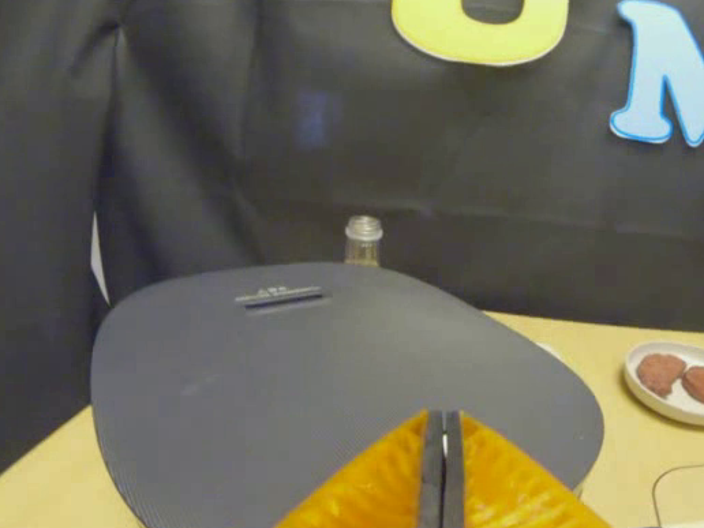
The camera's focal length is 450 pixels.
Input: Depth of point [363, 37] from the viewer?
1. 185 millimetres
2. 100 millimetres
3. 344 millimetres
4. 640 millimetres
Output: 4
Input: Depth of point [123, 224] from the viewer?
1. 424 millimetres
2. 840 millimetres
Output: 2
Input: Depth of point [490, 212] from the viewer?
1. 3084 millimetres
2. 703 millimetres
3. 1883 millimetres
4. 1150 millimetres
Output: 2
